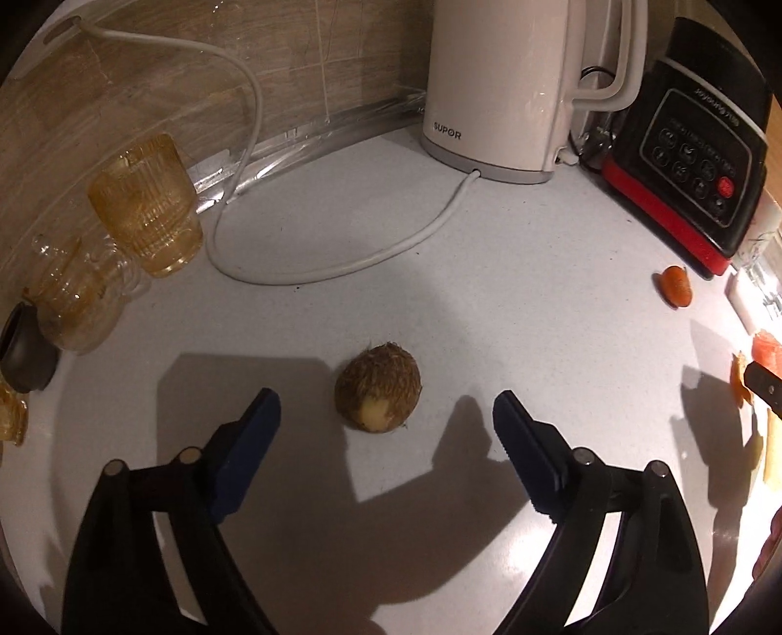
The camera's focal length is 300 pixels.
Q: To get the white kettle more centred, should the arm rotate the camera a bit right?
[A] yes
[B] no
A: [A] yes
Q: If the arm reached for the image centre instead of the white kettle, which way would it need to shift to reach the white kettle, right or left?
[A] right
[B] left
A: [A] right
